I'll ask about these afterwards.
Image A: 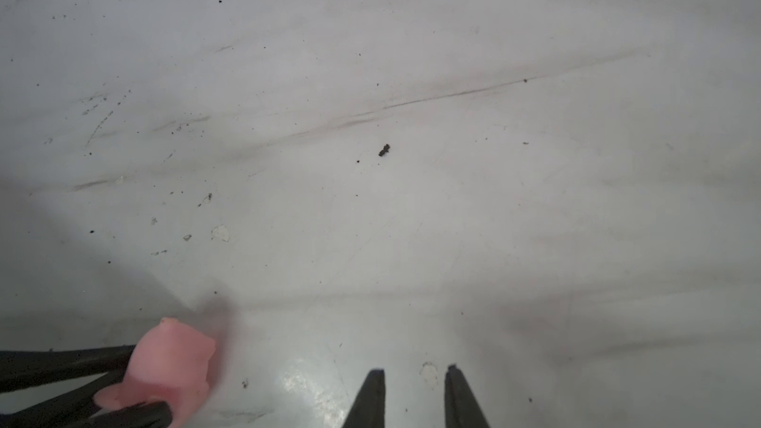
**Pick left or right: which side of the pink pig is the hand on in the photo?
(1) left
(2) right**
2

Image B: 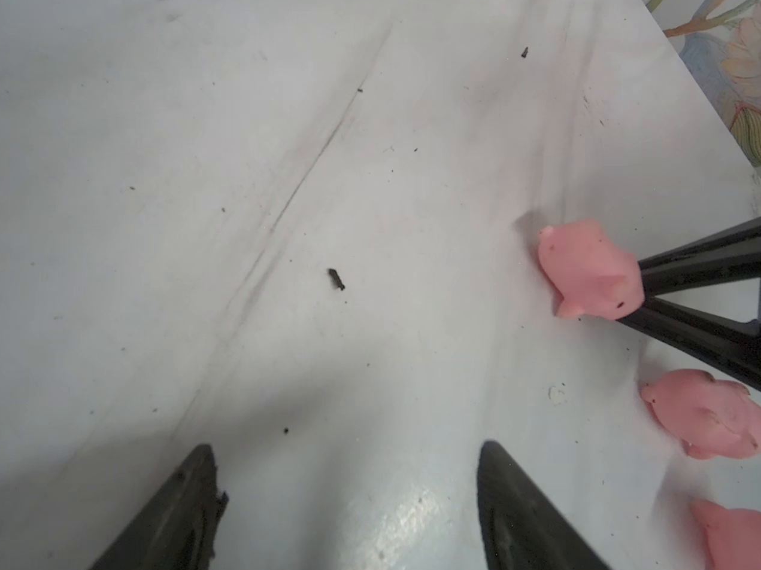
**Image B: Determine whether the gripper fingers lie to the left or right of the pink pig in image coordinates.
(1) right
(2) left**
2

